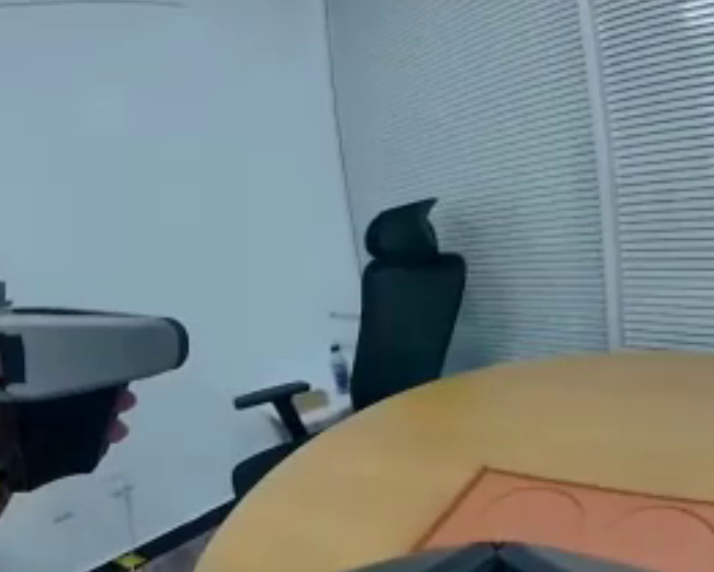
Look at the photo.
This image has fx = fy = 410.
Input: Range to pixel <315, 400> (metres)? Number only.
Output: 1.658
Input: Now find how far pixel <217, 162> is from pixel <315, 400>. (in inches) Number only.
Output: 40.3
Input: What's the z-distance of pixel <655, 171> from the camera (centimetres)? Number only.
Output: 74.9
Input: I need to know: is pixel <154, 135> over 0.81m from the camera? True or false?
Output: true
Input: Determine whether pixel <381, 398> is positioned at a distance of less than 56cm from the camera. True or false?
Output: false
